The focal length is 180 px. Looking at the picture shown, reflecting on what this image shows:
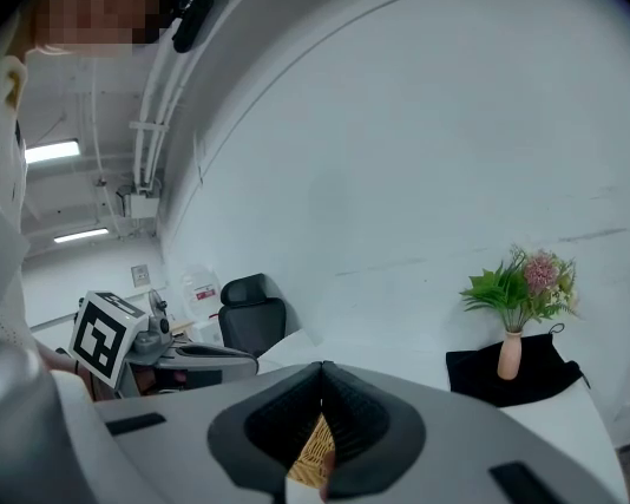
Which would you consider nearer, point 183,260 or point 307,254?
point 307,254

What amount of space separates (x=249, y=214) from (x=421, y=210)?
2.880 feet

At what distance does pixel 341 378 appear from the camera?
7.8 centimetres

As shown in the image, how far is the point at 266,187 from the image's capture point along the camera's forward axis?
2.919 ft

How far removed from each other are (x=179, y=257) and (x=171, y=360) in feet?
9.304

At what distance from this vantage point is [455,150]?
38.2 cm

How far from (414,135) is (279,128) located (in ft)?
2.092

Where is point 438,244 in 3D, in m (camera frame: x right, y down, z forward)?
(0.347, -0.028, 0.442)

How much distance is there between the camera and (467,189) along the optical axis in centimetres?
37.7

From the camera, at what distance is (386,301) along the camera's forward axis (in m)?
0.554

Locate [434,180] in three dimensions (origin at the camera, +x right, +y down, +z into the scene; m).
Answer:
(0.332, -0.212, 0.432)

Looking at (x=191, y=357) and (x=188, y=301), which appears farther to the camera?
(x=188, y=301)

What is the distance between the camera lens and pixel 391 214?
0.526 meters

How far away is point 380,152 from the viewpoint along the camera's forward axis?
0.524 meters

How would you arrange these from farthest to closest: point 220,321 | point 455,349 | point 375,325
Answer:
point 220,321 → point 375,325 → point 455,349

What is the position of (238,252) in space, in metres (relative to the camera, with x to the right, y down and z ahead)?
(-0.497, -0.006, 1.126)

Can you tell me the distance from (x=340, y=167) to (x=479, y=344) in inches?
29.15

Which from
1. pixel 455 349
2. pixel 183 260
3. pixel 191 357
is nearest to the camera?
pixel 191 357

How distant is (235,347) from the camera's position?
36.67 inches

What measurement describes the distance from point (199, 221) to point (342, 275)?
154.7 cm

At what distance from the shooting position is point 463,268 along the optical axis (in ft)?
1.312

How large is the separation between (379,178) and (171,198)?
2.926 meters
